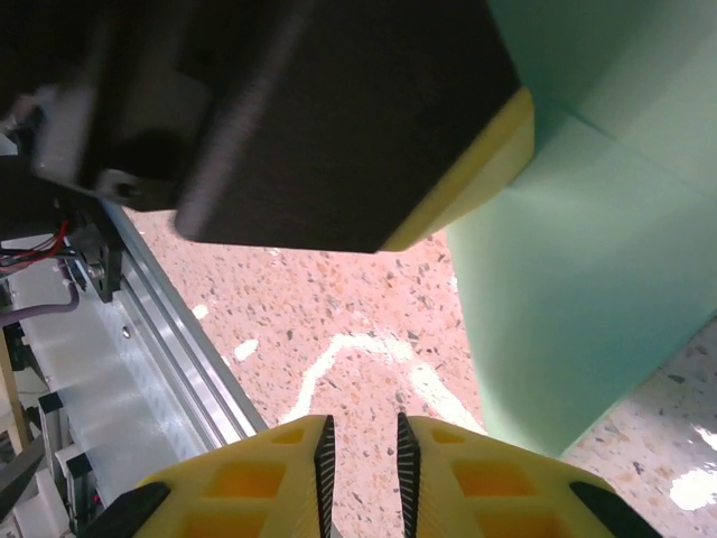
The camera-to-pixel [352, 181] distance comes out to 6.7 centimetres.
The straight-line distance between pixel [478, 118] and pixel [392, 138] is 1.3 centimetres.
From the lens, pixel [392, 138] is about 6.3 centimetres away.
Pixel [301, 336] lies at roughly 18.0 centimetres from the camera.
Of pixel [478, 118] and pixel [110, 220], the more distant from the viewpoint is pixel [110, 220].
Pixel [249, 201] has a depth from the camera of 6.6 centimetres.
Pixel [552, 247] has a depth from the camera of 10.0 centimetres.
